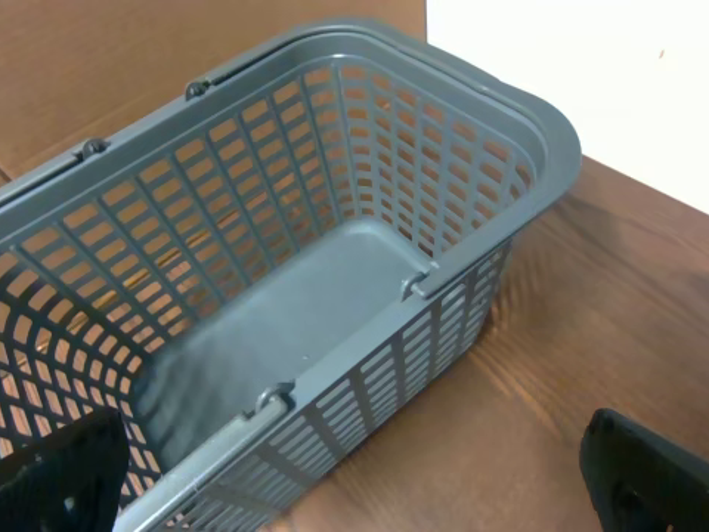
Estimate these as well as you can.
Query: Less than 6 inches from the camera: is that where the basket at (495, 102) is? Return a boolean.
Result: false
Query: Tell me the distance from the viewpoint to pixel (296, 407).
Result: 9.5 inches
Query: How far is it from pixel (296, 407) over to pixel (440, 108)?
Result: 10.9 inches
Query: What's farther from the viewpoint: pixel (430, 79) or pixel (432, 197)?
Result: pixel (432, 197)
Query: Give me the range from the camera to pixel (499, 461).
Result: 18.3 inches
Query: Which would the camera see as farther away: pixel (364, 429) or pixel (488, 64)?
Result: pixel (488, 64)
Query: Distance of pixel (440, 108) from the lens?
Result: 15.8 inches
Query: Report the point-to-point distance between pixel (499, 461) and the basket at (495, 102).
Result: 13.0 inches
